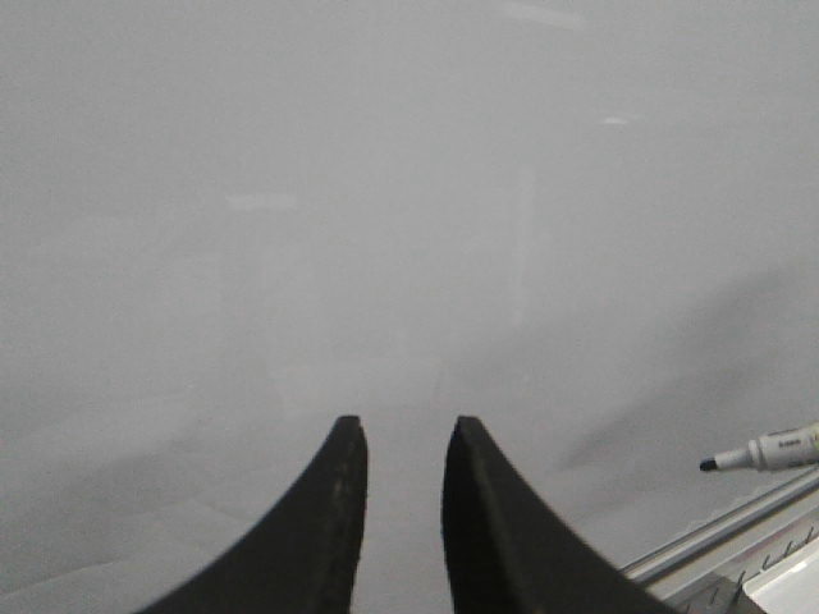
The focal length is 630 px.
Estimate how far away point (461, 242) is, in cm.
24.4
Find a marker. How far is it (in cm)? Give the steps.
Position in the image: (791, 448)
Edges: (757, 437), (764, 469)
Span in the image = sqrt((764 - 757)^2 + (469 - 437)^2) = 33 px
Physical span: about 1.4 cm
Depth = focal length * physical span / span in the image = 630 * 1.4 / 33 = 26.7 cm
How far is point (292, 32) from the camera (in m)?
0.18
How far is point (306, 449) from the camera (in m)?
0.24
